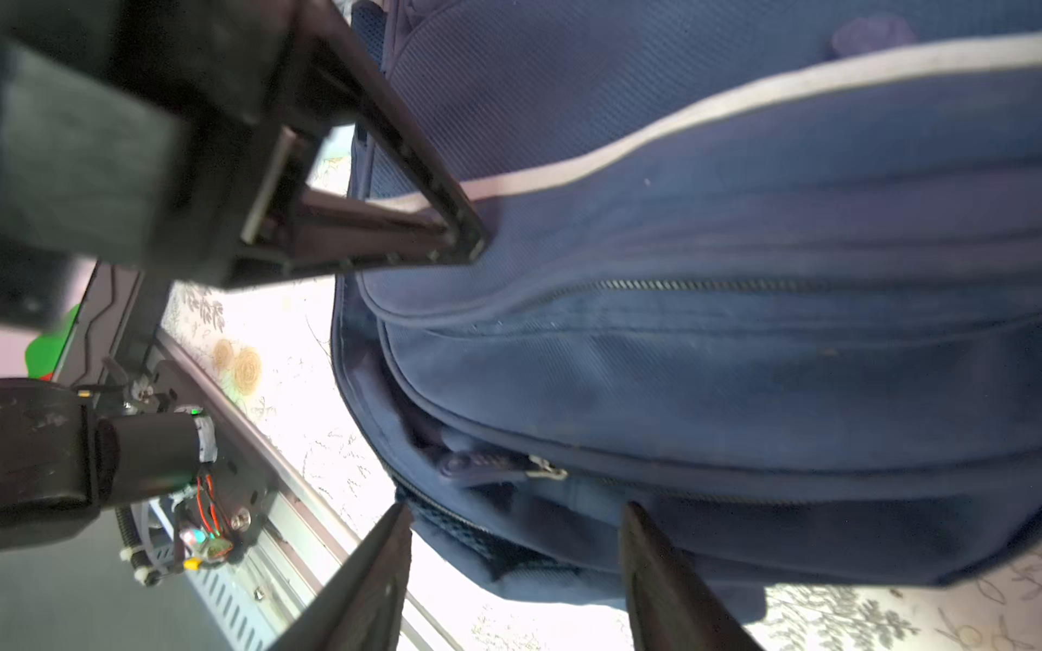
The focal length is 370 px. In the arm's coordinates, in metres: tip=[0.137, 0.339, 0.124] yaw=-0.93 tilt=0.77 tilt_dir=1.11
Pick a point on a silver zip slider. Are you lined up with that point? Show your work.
Silver zip slider: at (547, 471)
Spot straight below the gripper: (559, 487)
Gap right in the picture ≈ -0.003 m
Gap up in the picture ≈ 0.006 m
Picture right, in the arm's axes = (cos(yaw), sin(yaw)) = (cos(-0.93), sin(-0.93)) = (0.598, -0.802)
Picture up, in the arm's axes = (-sin(yaw), cos(yaw)) = (0.802, 0.598)
Move = gap right × picture right + gap up × picture up = -0.003 × (0.598, -0.802) + 0.006 × (0.802, 0.598) = (0.003, 0.006) m
Target = tip + move = (0.137, 0.339) + (0.003, 0.006) = (0.140, 0.345) m
Distance to move = √(0.003² + 0.006²) = 0.007 m
Lined up (within 0.02 m)? 0.007 < 0.02, so yes
